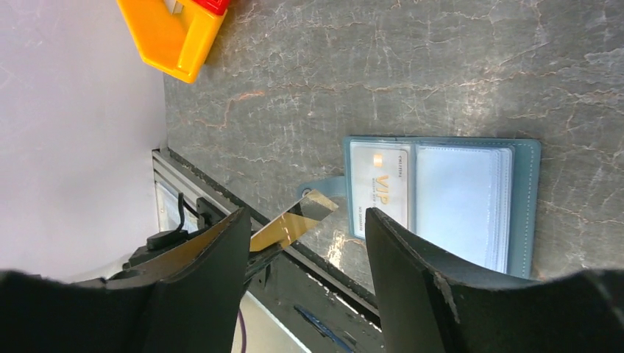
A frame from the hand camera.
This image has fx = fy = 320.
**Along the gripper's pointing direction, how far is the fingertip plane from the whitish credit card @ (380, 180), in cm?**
9.4 centimetres along the approach axis.

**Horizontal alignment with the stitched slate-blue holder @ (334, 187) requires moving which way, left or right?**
Right!

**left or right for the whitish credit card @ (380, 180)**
Going by the photo, right.

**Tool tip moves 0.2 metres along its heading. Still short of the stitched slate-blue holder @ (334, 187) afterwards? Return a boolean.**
false

